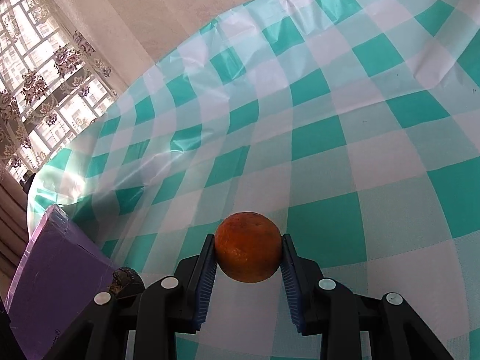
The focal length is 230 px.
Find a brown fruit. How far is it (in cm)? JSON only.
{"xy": [247, 240], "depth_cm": 10.3}
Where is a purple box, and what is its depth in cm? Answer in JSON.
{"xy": [68, 272], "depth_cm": 17.2}
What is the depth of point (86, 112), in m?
1.067
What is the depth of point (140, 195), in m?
0.376
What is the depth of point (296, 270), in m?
0.087
